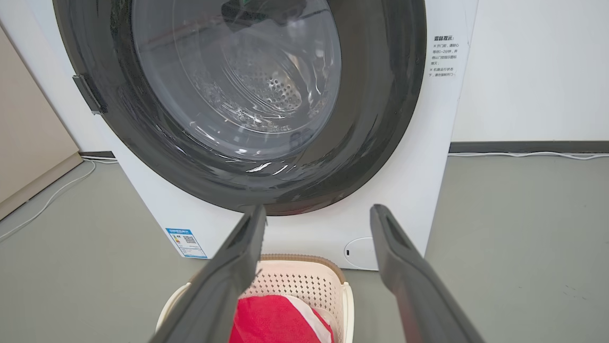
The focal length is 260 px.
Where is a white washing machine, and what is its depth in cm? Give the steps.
Pixel: (269, 84)
Opposite edges: (96, 122), (453, 122)
Size in the image = 453 − 96 = 357 px
Physical size ≈ 57.2 cm
Distance from the camera = focal length × physical size / size in the image = 260 × 57.2 / 357 = 41.7 cm
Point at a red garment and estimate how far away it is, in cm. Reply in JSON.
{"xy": [282, 331], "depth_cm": 45.3}
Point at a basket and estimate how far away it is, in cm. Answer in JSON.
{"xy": [305, 277], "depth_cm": 50.6}
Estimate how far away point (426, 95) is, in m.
0.341
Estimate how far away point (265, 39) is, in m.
0.370
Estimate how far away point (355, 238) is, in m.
0.524
